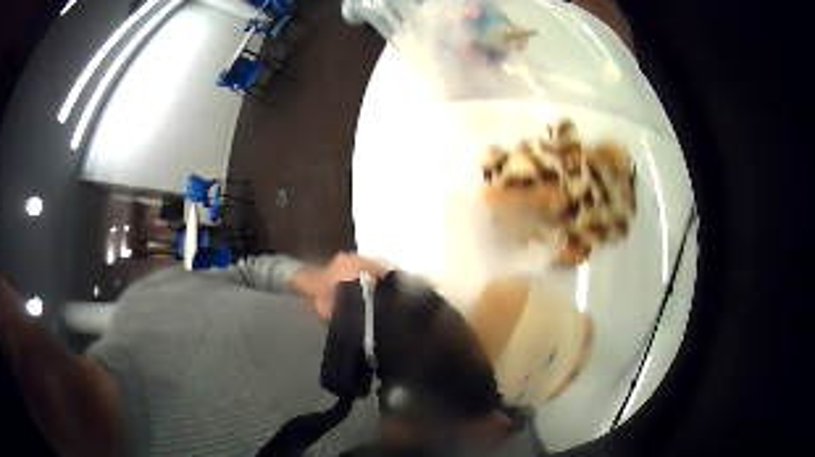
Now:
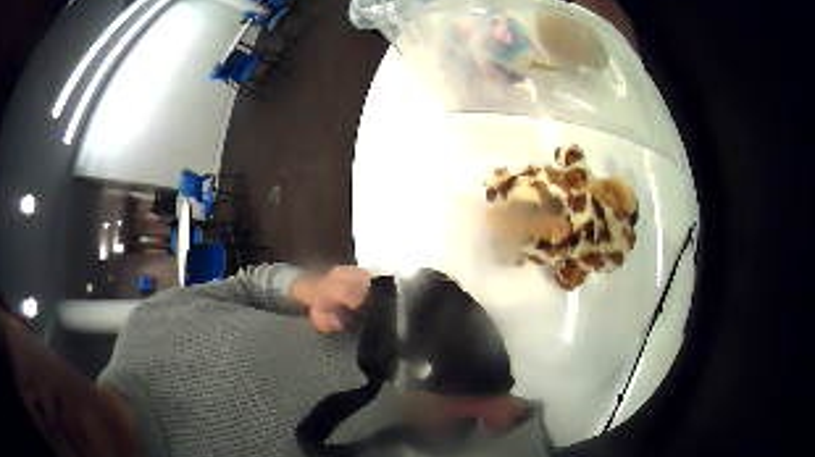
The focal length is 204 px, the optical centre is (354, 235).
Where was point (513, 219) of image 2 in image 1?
[510, 195]
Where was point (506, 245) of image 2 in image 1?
[505, 222]
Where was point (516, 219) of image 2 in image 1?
[513, 195]
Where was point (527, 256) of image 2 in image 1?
[527, 231]
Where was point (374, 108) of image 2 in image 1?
[371, 103]
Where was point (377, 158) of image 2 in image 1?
[375, 148]
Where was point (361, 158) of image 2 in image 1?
[359, 150]
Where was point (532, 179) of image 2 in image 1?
[527, 155]
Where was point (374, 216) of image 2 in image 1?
[374, 204]
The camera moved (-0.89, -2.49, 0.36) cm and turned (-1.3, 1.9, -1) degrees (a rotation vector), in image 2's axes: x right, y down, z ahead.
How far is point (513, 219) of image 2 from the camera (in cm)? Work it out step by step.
Match in image 1: (510, 195)
Lens distortion: too large to triangulate
Depth by eye ≈ 15.6 cm
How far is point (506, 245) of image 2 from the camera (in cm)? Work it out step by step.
Match in image 1: (505, 222)
Lens distortion: too large to triangulate
Depth by eye ≈ 18.2 cm
